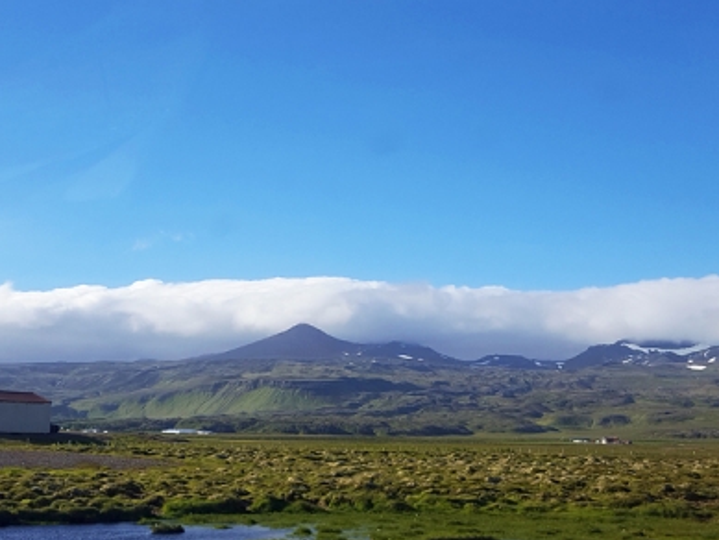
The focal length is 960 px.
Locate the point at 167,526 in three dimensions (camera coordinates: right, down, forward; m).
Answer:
(-9.12, 12.19, 44.89)

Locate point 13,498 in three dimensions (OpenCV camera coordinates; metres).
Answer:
(-19.36, 12.84, 53.00)

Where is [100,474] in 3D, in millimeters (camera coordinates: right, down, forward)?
(-19254, 15262, 70506)

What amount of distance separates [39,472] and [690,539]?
158ft

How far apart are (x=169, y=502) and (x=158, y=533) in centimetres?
1095

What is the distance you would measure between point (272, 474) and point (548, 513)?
29426 mm

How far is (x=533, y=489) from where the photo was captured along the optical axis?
66.5m

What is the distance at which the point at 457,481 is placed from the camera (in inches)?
2796

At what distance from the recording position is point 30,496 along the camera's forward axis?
178 feet

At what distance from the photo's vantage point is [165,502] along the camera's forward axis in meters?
54.9

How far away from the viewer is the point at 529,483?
231 feet

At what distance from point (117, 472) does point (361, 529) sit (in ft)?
116

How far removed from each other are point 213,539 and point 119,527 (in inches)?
273

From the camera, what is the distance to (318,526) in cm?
4613

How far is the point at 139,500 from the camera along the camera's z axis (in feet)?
182

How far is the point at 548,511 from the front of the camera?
5450cm

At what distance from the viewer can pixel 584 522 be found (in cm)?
4885

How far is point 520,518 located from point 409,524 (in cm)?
768
